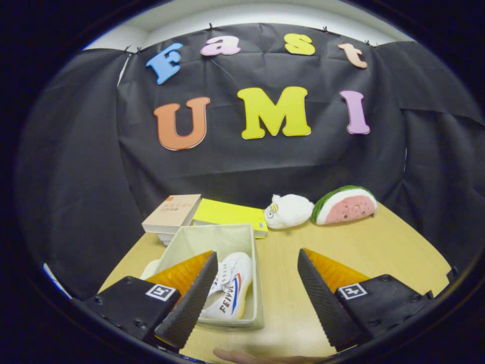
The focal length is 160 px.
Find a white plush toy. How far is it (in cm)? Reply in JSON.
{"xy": [288, 213], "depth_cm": 56.2}
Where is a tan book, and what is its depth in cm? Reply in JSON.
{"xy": [171, 216], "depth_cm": 47.5}
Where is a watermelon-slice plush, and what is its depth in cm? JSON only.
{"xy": [348, 203], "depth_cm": 54.9}
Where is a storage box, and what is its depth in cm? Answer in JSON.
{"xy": [225, 239], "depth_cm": 39.3}
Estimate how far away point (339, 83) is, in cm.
60.8
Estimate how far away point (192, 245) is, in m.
0.386
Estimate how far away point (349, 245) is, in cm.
43.9
